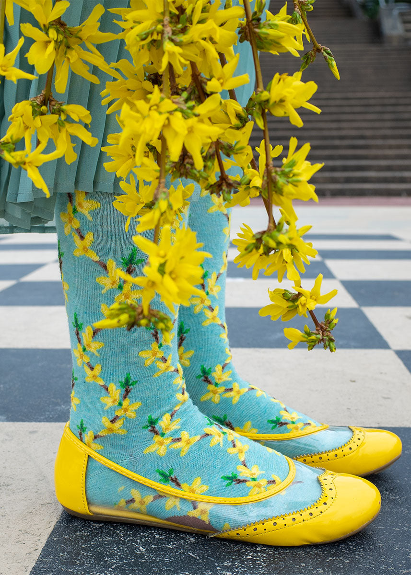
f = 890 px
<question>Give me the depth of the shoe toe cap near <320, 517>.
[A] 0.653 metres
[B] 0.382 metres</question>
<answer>[A]</answer>
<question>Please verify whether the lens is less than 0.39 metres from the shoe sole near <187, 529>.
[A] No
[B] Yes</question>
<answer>[A]</answer>
